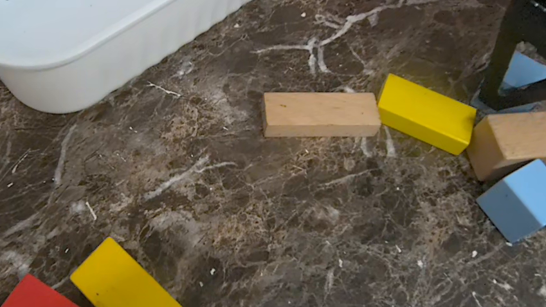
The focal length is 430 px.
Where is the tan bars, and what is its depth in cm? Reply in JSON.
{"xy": [321, 112], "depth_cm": 28.1}
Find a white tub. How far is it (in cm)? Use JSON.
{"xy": [136, 54], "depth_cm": 27.2}
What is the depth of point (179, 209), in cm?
26.1
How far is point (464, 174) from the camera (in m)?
0.280
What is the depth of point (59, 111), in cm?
27.6
